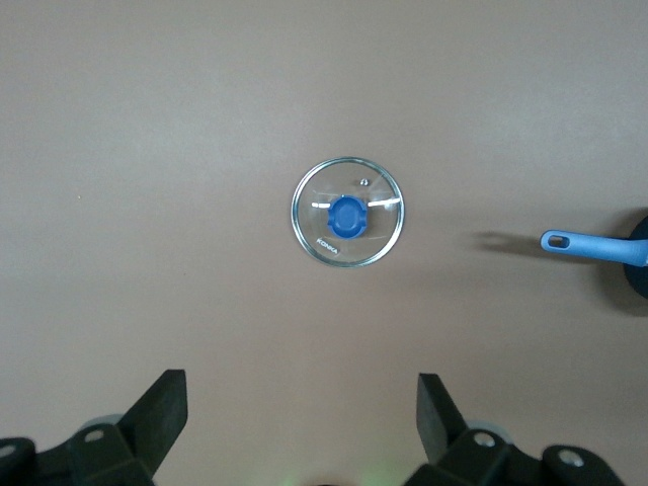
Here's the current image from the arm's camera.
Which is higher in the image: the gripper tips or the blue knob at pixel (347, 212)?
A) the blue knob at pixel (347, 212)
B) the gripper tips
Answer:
A) the blue knob at pixel (347, 212)
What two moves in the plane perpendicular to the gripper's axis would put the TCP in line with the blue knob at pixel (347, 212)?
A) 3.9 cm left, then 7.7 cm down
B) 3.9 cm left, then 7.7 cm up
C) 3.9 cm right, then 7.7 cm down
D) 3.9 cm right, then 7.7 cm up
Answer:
D) 3.9 cm right, then 7.7 cm up
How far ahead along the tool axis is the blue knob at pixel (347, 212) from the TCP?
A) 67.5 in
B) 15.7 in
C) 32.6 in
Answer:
B) 15.7 in
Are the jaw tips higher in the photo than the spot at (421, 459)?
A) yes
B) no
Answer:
A) yes
